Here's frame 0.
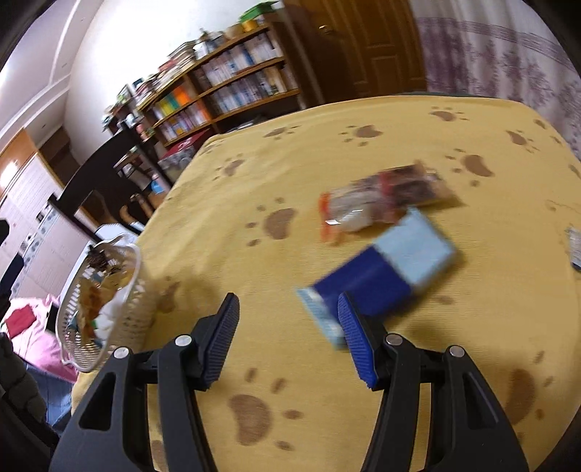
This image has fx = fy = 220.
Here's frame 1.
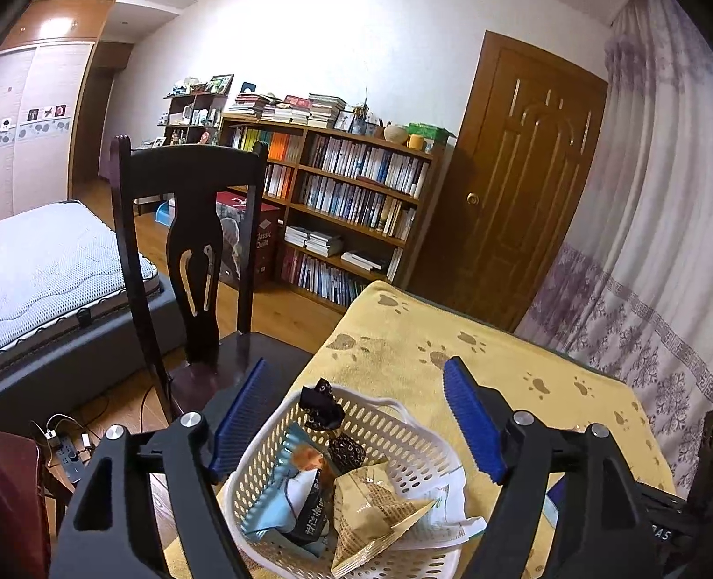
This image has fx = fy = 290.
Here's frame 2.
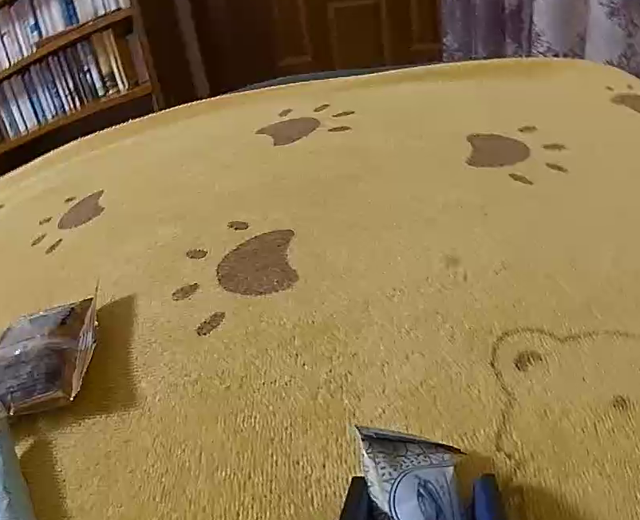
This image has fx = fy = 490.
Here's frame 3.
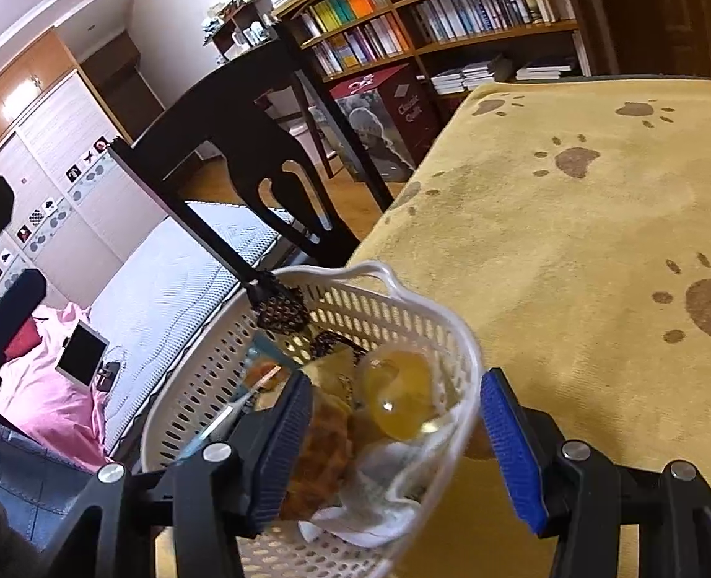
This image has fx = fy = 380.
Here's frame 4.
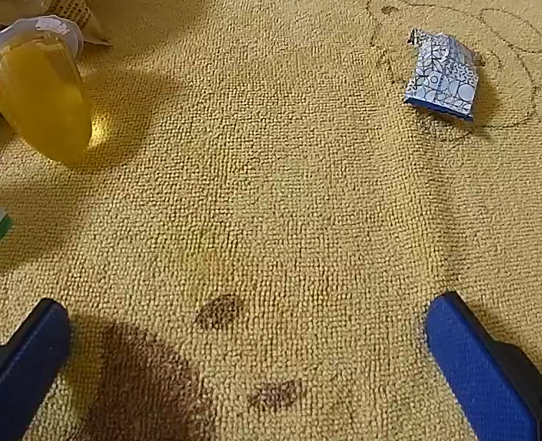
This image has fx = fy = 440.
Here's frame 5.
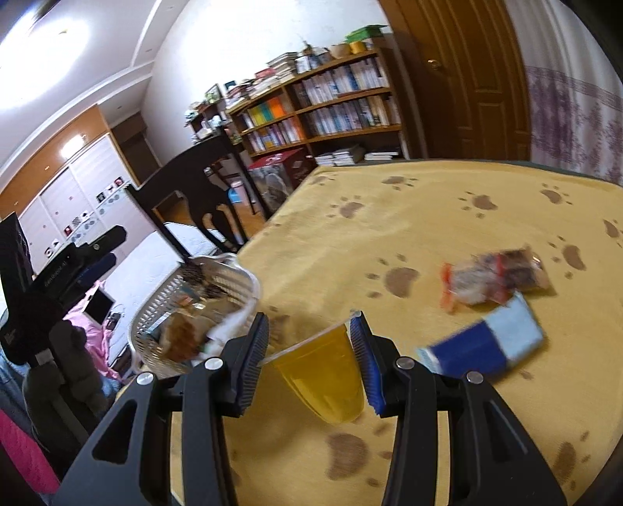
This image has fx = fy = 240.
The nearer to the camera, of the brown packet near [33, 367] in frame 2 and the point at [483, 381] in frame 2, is the point at [483, 381] in frame 2.
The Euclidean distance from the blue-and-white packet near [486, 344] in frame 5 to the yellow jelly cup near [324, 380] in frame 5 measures 15 cm.
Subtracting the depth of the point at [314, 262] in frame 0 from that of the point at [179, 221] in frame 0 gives 12 cm.
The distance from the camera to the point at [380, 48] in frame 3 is 169 cm.
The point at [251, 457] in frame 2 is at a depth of 14 cm.
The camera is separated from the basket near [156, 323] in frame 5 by 25 cm.
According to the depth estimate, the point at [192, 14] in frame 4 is 19 cm from the camera.
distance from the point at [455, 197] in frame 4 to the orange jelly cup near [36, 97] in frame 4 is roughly 14 cm
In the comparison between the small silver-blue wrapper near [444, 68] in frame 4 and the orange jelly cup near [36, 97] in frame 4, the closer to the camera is the orange jelly cup.
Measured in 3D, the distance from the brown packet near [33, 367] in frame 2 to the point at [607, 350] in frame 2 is 21 cm.
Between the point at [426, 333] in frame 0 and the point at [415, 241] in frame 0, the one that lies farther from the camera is the point at [415, 241] in frame 0.
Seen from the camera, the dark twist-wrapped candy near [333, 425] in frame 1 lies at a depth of 21 cm.
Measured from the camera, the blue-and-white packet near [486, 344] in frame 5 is 15 cm away.
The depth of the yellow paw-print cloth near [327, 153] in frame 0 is 29 cm.
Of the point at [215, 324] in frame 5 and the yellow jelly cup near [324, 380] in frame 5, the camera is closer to the yellow jelly cup near [324, 380] in frame 5.
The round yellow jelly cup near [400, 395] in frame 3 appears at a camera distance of 17 cm.
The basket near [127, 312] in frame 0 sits 16 cm from the camera.
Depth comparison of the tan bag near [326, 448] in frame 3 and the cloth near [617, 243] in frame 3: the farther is the cloth.
